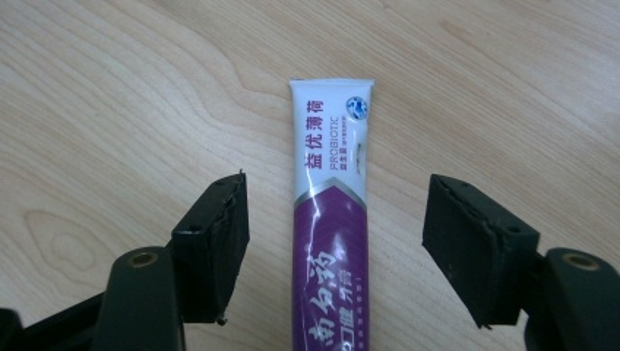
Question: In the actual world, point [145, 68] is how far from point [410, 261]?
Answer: Approximately 0.181 m

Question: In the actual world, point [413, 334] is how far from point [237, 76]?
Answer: Approximately 0.163 m

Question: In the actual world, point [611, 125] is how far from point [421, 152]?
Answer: Approximately 0.114 m

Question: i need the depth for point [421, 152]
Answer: Approximately 0.174 m

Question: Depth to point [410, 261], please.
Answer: Approximately 0.158 m

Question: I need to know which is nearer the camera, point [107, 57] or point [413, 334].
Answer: Point [413, 334]

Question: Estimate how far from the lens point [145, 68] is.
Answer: Approximately 0.183 m

